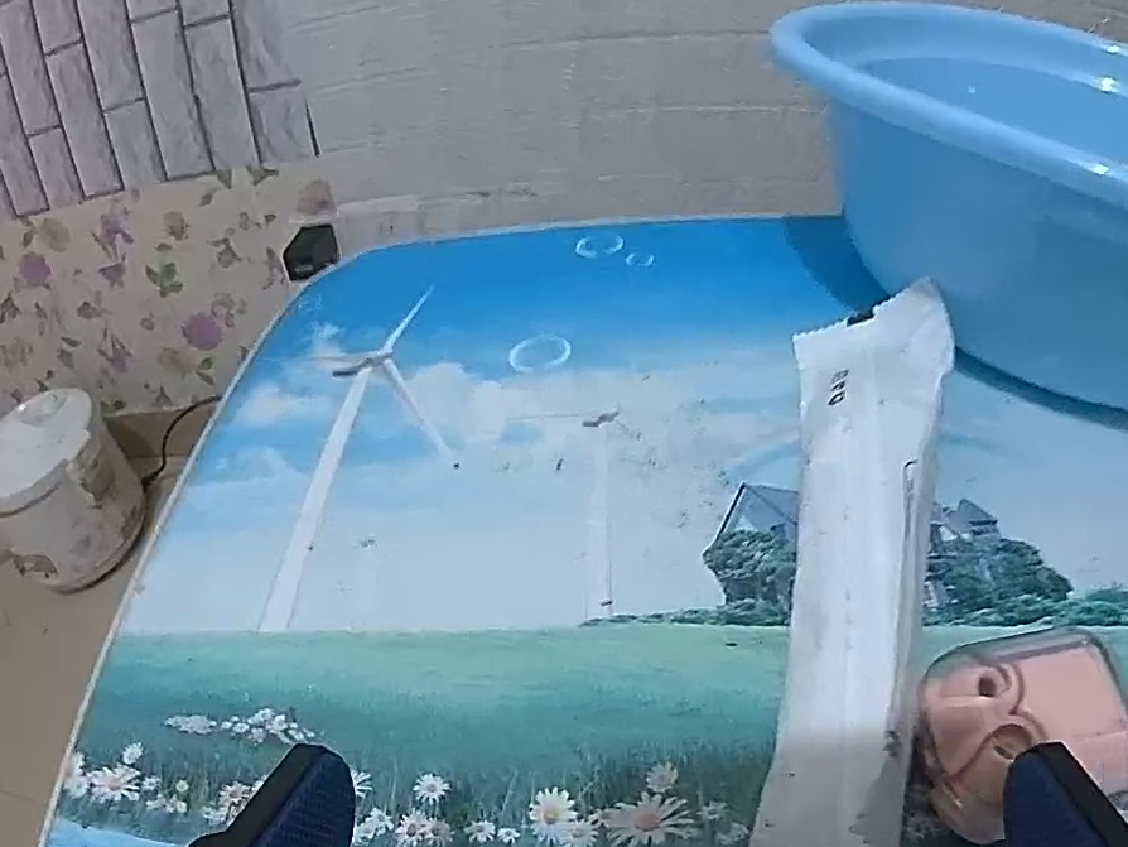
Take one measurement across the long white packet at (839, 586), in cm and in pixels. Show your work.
Physical span ≈ 2.9 cm
Edges: (794, 582), (921, 594)
Span in the image = √((921 - 794)² + (594 - 582)²) = 128 px
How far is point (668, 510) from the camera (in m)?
0.210
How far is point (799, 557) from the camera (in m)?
0.183
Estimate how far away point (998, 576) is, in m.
0.191
